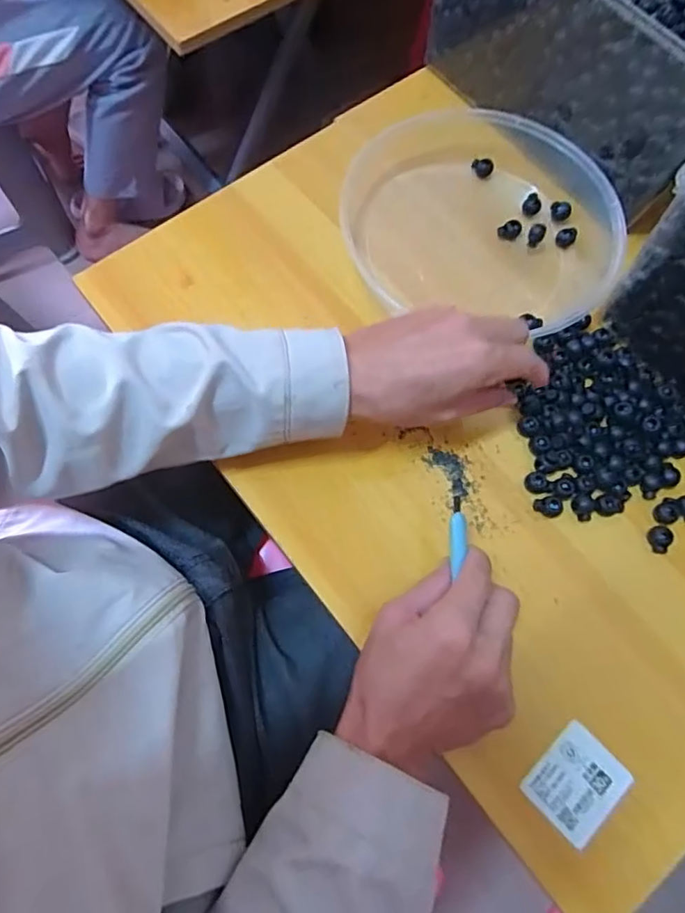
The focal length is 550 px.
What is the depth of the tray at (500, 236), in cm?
47.7
